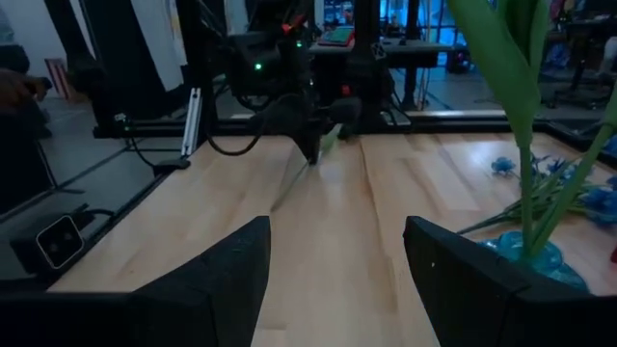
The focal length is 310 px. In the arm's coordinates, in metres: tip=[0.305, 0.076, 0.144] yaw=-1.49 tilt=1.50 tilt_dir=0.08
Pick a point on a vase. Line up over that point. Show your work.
Vase: pixel (549, 265)
Where the gripper would land: below the picture
Error right in the picture ~ 0.126 m
Error up in the picture ~ 0.051 m
Picture right, in the arm's axes = (cos(yaw), sin(yaw)) = (cos(-1.49), sin(-1.49)) = (0.081, -0.997)
Picture up, in the arm's axes = (-sin(yaw), cos(yaw)) = (0.997, 0.081)
Move = error right * picture right + error up * picture up = 0.126 * (0.081, -0.997) + 0.051 * (0.997, 0.081) = (0.061, -0.121) m
Goal = tip + move = (0.305, 0.076) + (0.061, -0.121) = (0.366, -0.045) m
Length of the move = sqrt(0.061**2 + (-0.121)**2) = 0.136 m
Lined up before the move (within 0.02 m)? 0.136 >= 0.02, so no
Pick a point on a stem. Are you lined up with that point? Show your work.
Stem: pixel (525, 150)
Where the gripper would land: below the picture
Error right in the picture ~ 0.092 m
Error up in the picture ~ 0.048 m
Picture right, in the arm's axes = (cos(yaw), sin(yaw)) = (cos(-1.49), sin(-1.49)) = (0.081, -0.997)
Picture up, in the arm's axes = (-sin(yaw), cos(yaw)) = (0.997, 0.081)
Move = error right * picture right + error up * picture up = 0.092 * (0.081, -0.997) + 0.048 * (0.997, 0.081) = (0.055, -0.088) m
Goal = tip + move = (0.305, 0.076) + (0.055, -0.088) = (0.360, -0.012) m
Length of the move = sqrt(0.055**2 + (-0.088)**2) = 0.104 m
Lined up (within 0.02 m)? 0.104 >= 0.02, so no
